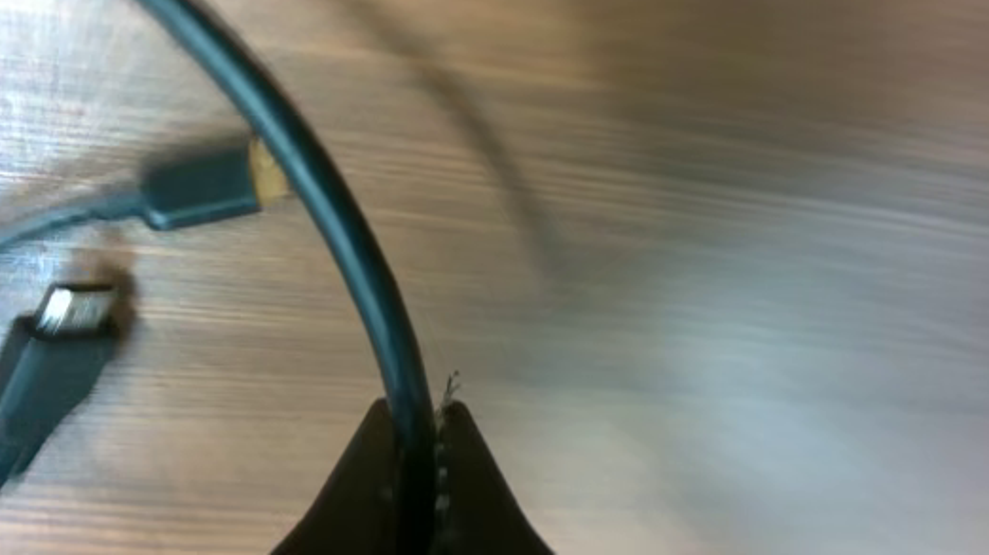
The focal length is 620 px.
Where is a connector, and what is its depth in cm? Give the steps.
Pixel: (57, 349)
Opposite edges: (1, 350), (83, 398)
Size in pixels = sqrt((83 - 1)^2 + (398 - 350)^2) = 95 px
True size ≈ 2.3 cm
Distance from the camera = focal length * true size / size in pixels = 620 * 2.3 / 95 = 15.0 cm
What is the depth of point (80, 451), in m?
0.170
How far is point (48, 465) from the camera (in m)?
0.170
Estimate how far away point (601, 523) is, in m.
0.214
